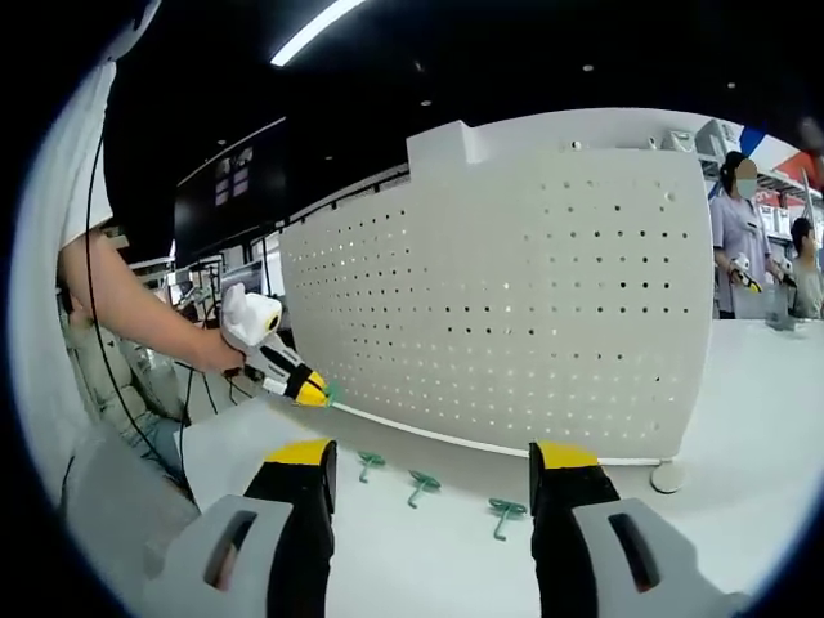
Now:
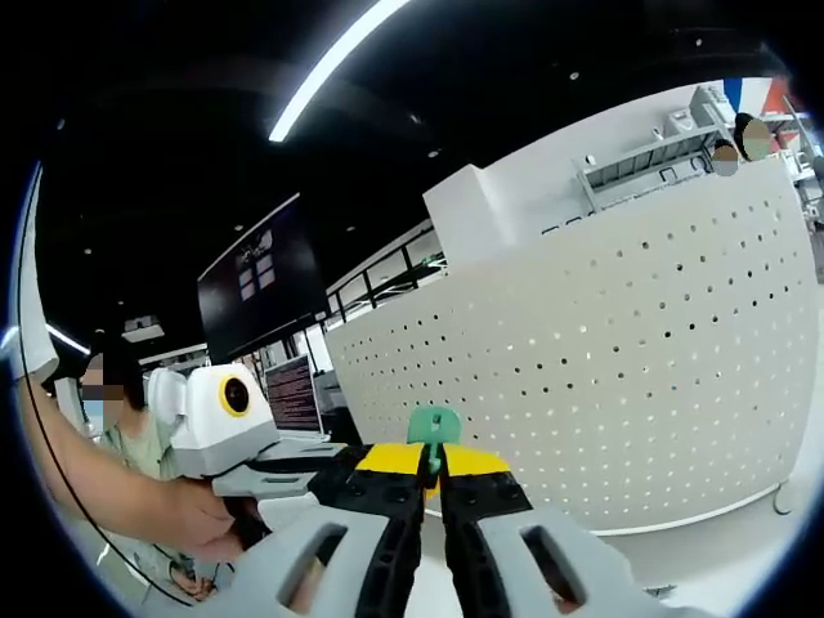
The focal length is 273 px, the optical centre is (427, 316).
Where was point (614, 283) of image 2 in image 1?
[489, 215]
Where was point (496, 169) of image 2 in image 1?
[484, 131]
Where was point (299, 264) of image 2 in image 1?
[271, 181]
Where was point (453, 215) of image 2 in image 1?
[431, 164]
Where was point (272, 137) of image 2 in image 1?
[274, 60]
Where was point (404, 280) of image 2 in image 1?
hidden
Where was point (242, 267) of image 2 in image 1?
[221, 176]
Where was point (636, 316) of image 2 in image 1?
[503, 242]
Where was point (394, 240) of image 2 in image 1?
[369, 177]
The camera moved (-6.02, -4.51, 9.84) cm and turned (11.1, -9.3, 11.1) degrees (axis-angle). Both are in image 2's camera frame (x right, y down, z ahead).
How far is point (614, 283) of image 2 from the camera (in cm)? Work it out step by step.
Match in image 1: (489, 215)
Lens distortion: too large to triangulate
Estimated depth ≈ 19.0 cm
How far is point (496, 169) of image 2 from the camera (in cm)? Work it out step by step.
Match in image 1: (484, 131)
Lens distortion: too large to triangulate
Estimated depth ≈ 264.0 cm
